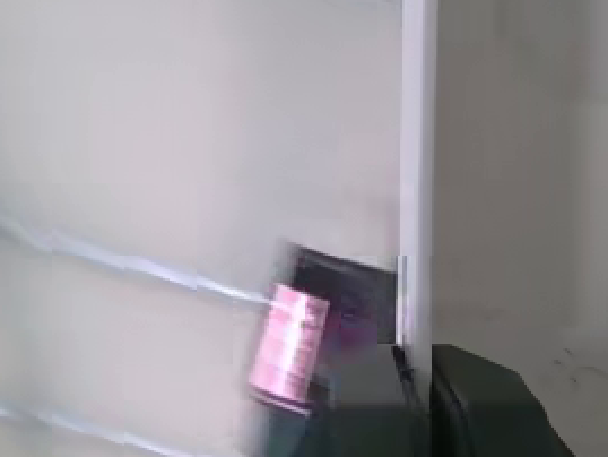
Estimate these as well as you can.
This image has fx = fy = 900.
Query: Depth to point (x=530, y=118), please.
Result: Its depth is about 12.4 centimeters.
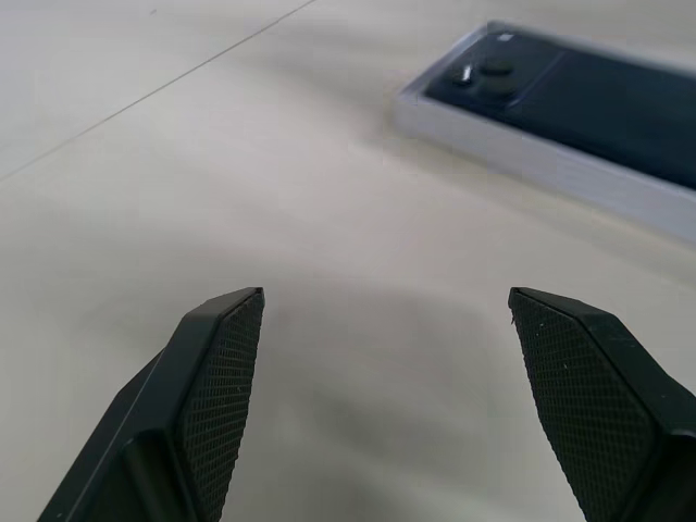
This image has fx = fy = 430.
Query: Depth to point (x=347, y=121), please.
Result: Its depth is about 20.8 centimeters.
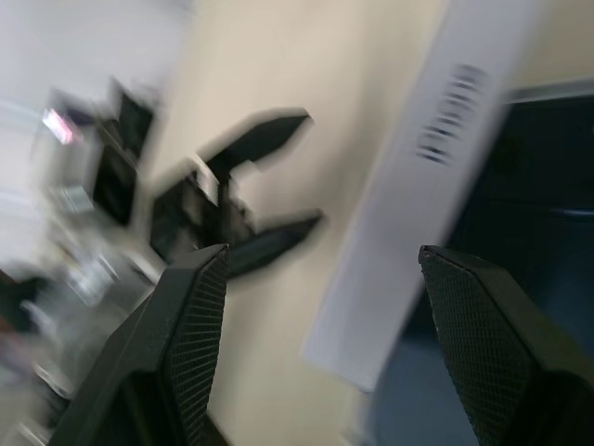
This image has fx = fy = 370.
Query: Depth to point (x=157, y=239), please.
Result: Its depth is about 20.3 centimeters.
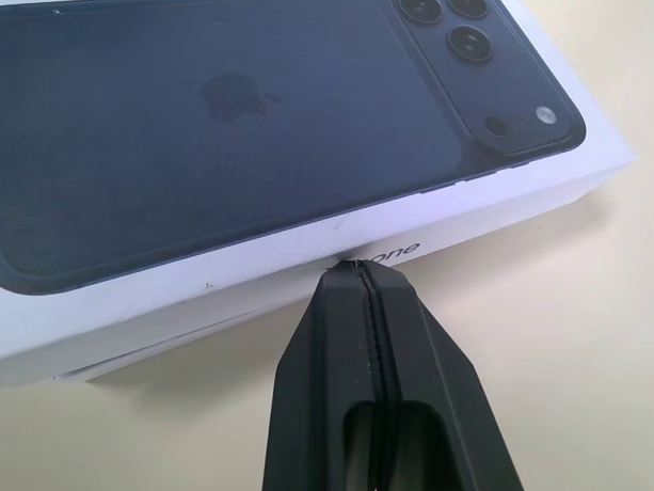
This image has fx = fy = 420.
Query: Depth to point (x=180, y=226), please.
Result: Its depth is about 8.5 centimeters.
